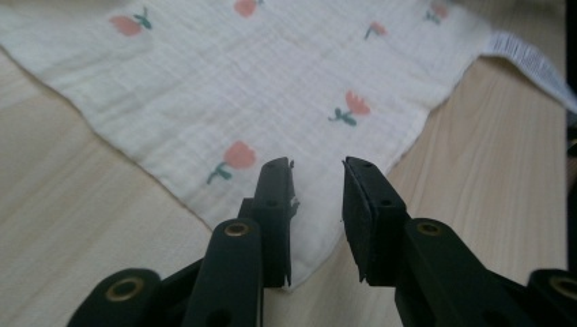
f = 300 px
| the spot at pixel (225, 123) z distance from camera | 14.8 centimetres. |
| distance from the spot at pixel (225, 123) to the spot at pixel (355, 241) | 9.1 centimetres. |
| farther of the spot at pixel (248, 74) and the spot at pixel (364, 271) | The spot at pixel (248, 74). |
